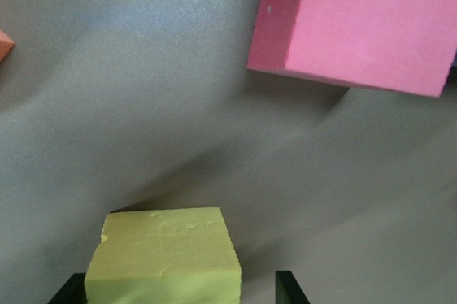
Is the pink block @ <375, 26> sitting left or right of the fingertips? right
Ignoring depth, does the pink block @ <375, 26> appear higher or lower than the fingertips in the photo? higher
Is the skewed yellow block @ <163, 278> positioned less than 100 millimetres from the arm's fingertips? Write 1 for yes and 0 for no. 1
